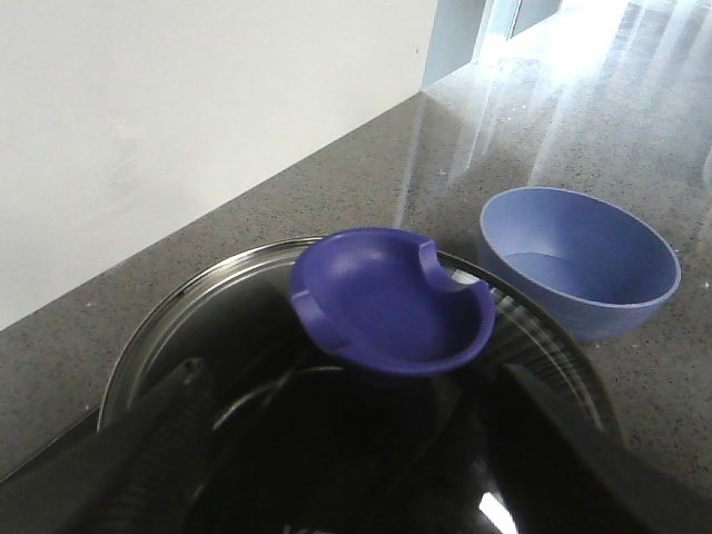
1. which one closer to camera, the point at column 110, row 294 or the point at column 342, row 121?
The point at column 110, row 294.
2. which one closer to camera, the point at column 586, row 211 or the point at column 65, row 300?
The point at column 65, row 300.
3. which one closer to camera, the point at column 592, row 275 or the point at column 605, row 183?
The point at column 592, row 275.
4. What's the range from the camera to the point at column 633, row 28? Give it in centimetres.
116.2cm.
